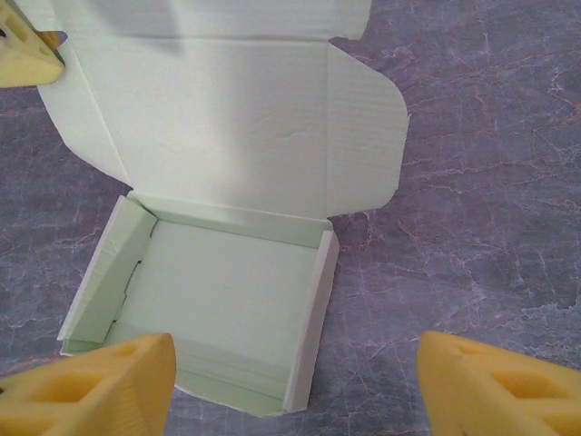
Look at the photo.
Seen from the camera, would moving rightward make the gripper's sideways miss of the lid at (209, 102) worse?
Yes
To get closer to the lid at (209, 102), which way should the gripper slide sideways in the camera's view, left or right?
Left
